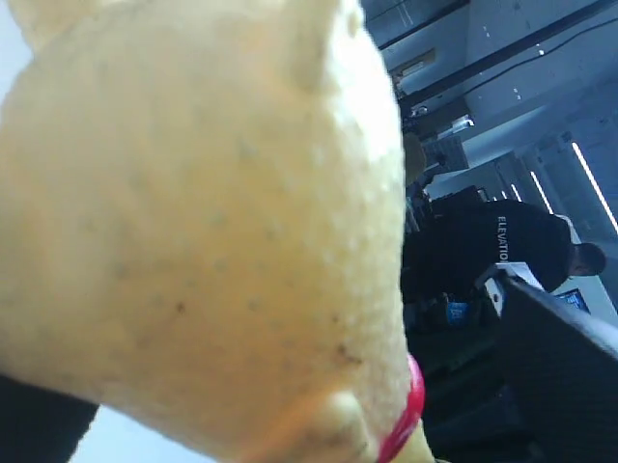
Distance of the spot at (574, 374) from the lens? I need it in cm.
9.3 cm
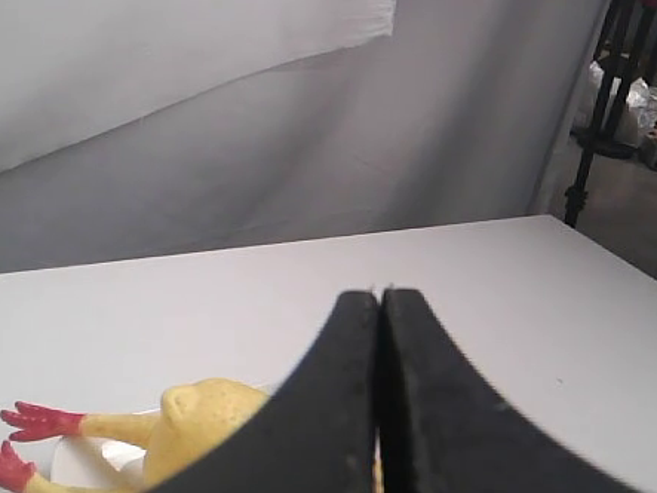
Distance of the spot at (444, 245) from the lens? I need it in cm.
85.8 cm
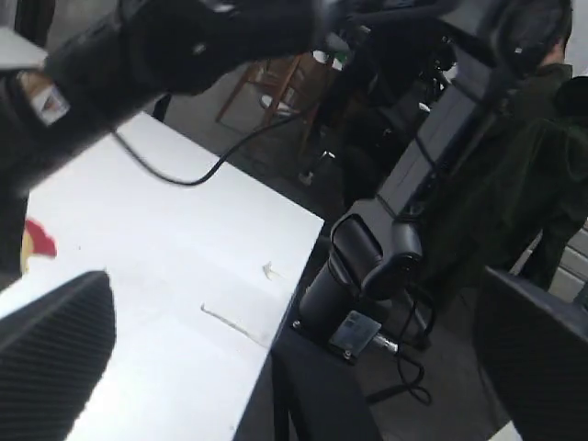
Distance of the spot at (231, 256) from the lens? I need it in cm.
63.3 cm
